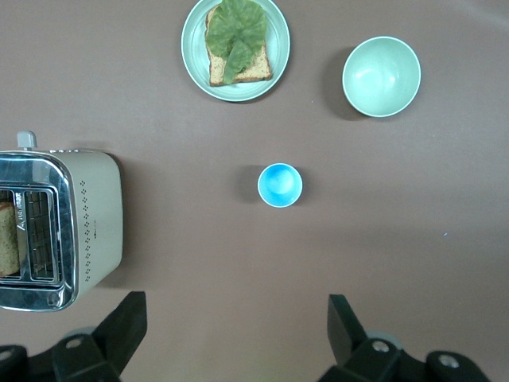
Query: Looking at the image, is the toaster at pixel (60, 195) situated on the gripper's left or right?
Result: left
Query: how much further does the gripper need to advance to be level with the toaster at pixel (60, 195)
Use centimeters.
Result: 29.3 cm
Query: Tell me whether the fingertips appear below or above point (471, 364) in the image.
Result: above
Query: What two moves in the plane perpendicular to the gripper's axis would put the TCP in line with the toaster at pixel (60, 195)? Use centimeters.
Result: 28.1 cm to the left, 3.5 cm up
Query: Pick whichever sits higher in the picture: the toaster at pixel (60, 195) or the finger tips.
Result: the toaster at pixel (60, 195)
